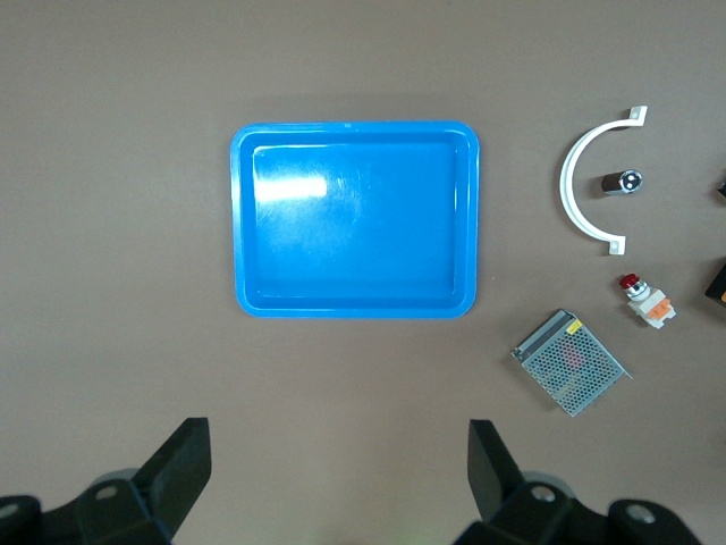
What's the actual width across the blue tray?
A. 137.1 cm B. 67.2 cm C. 33.0 cm
=> C
